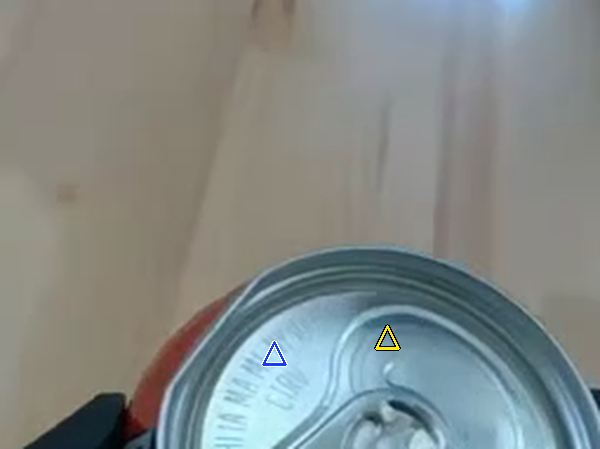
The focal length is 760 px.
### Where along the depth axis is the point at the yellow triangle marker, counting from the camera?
Its depth is about 3.5 inches.

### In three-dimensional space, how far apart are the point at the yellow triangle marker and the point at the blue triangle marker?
Roughly 0.5 inches in a straight line.

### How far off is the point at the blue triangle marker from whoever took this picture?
Estimated at 3.4 inches.

